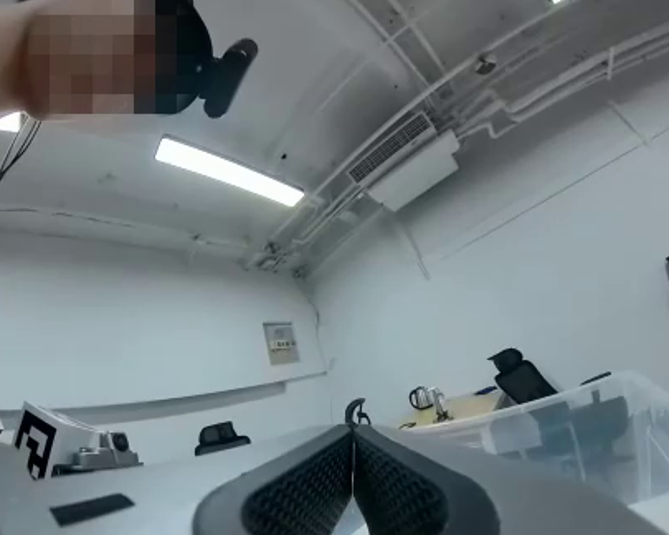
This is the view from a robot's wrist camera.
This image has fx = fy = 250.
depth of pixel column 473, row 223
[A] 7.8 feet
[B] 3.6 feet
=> [A] 7.8 feet
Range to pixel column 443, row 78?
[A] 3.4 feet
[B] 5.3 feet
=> [B] 5.3 feet
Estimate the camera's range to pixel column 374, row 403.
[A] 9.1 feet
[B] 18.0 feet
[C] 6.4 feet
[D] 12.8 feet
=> [A] 9.1 feet
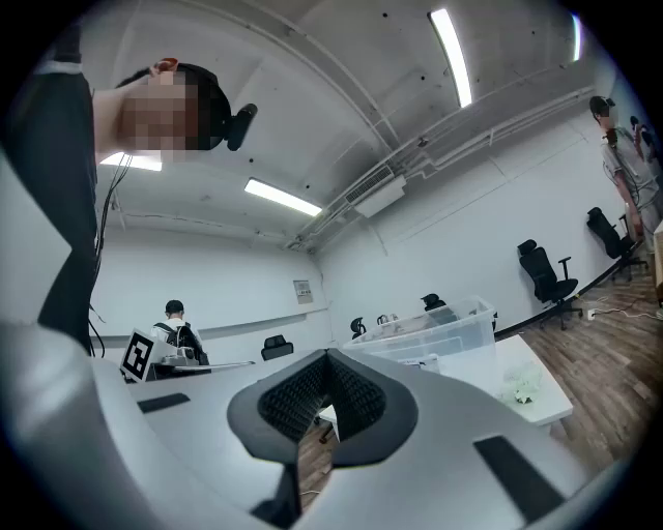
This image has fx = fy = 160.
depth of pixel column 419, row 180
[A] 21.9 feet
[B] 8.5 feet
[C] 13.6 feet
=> [B] 8.5 feet
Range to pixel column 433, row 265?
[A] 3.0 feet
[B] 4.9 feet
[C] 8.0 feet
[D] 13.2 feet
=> [C] 8.0 feet
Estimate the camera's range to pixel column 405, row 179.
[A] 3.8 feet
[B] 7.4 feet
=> [B] 7.4 feet
